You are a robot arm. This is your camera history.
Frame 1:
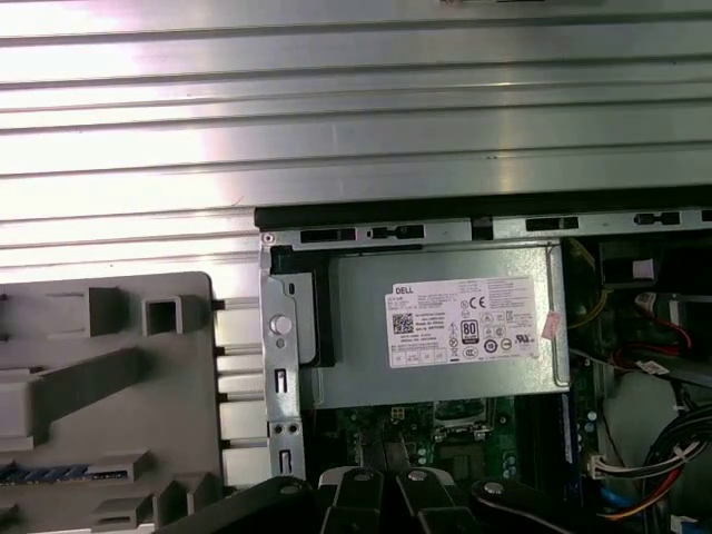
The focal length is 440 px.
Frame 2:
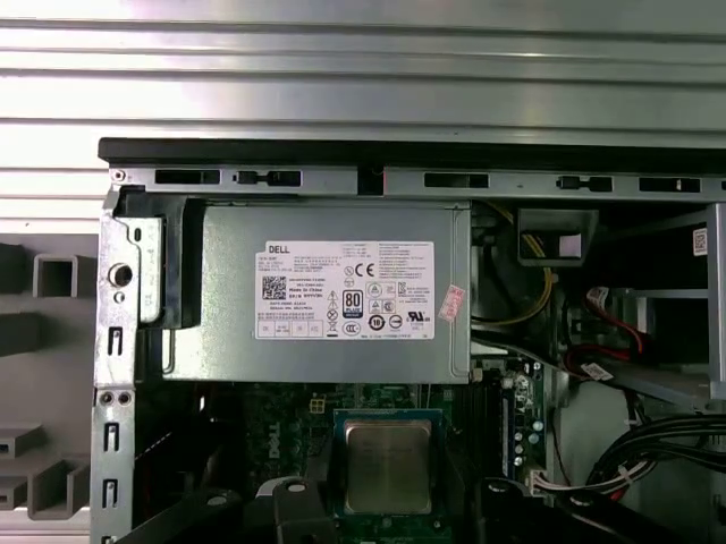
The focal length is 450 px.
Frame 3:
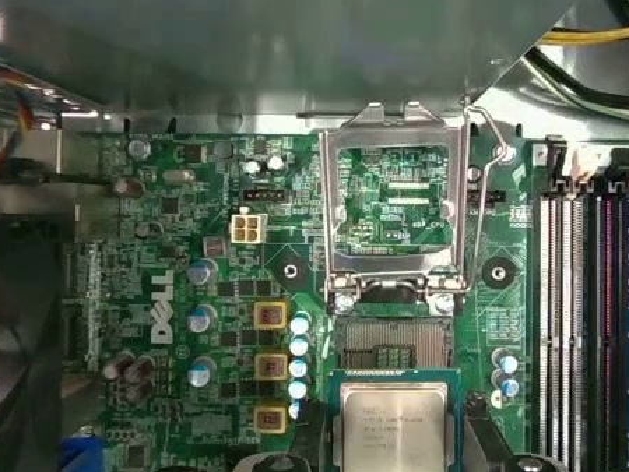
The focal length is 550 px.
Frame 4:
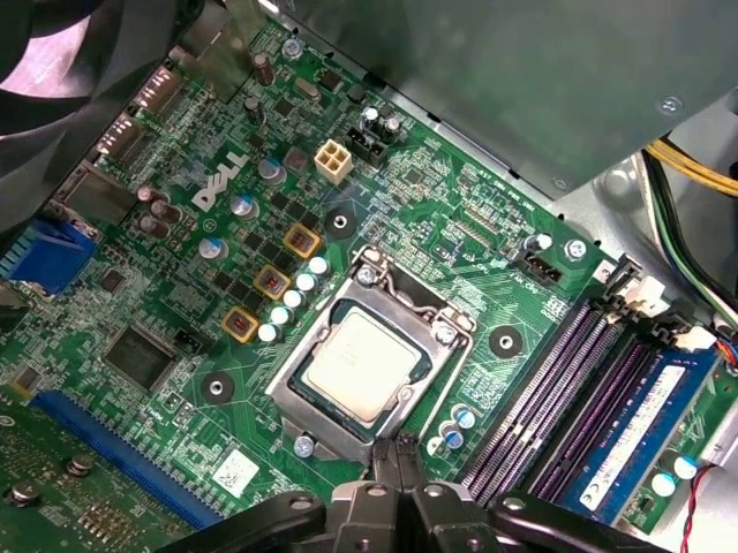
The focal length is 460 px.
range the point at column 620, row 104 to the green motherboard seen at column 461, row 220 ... 7 centimeters
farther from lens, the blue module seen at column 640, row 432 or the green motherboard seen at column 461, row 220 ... the green motherboard
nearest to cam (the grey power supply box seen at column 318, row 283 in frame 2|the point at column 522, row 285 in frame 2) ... the grey power supply box seen at column 318, row 283 in frame 2
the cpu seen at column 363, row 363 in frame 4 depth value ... 16 centimeters
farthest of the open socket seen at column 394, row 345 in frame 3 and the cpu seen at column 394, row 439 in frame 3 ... the open socket
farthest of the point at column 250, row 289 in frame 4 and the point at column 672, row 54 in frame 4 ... the point at column 250, row 289 in frame 4
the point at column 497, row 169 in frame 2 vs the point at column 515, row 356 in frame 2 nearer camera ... the point at column 497, row 169 in frame 2
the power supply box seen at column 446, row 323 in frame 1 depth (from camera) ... 23 centimeters
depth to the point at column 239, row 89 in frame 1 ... 39 centimeters
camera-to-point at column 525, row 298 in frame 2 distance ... 35 centimeters
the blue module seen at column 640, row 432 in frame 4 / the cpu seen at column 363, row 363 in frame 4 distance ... 9 centimeters
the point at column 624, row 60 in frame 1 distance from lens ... 40 centimeters
